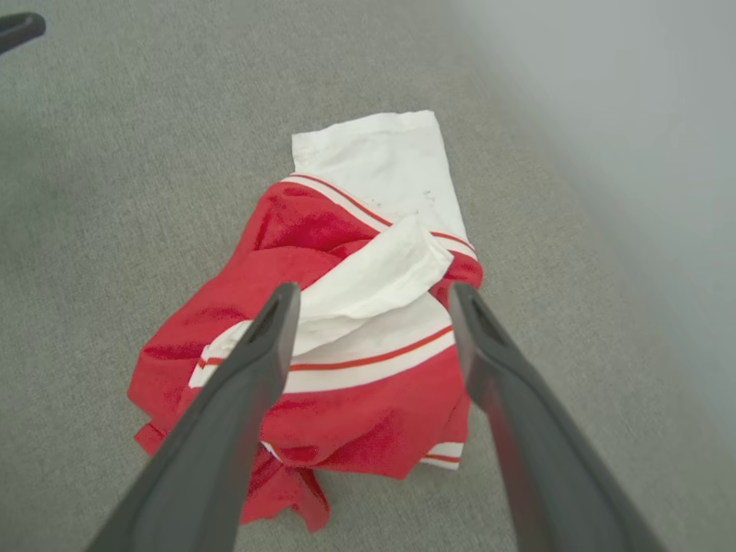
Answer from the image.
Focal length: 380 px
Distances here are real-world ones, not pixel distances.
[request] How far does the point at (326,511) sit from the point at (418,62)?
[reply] 0.375 meters.
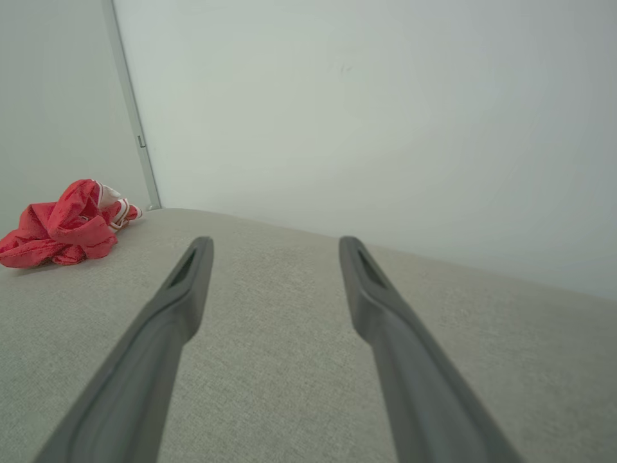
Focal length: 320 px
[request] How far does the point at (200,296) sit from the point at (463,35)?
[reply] 0.556 meters.
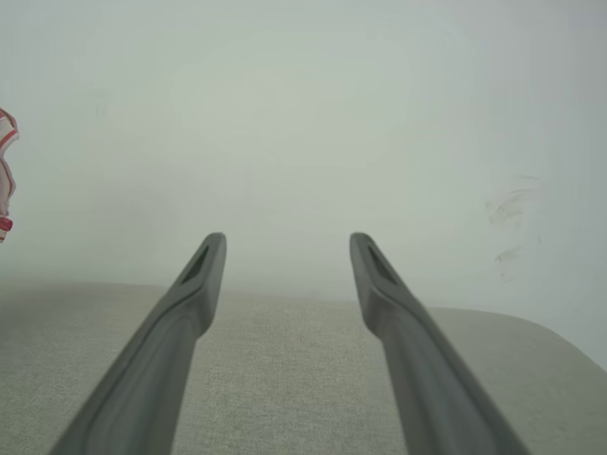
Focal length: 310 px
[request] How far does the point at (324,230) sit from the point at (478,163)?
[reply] 0.279 meters.
